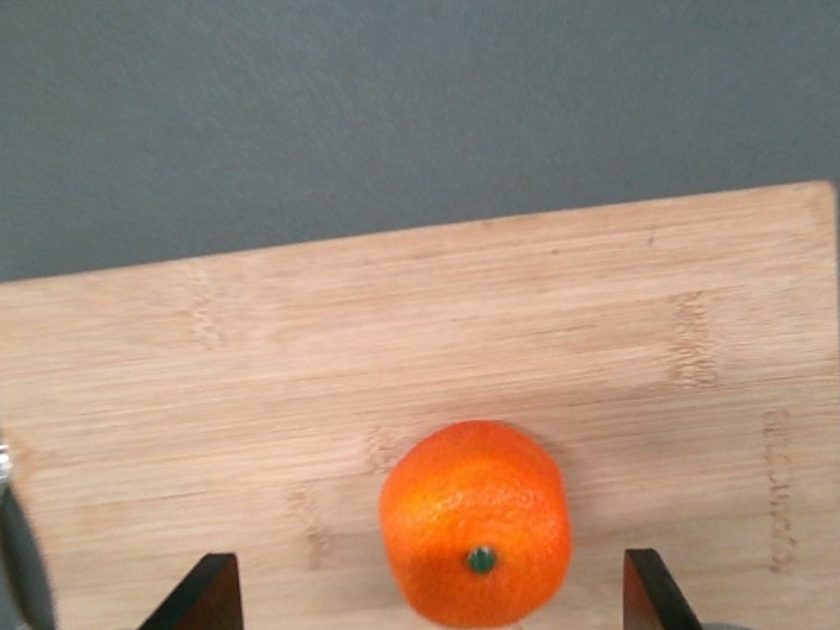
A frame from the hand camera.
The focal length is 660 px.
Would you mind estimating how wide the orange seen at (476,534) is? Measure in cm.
6.1
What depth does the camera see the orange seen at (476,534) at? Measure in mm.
206
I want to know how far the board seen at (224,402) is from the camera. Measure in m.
0.255
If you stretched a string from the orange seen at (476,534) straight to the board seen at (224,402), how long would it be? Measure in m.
0.116
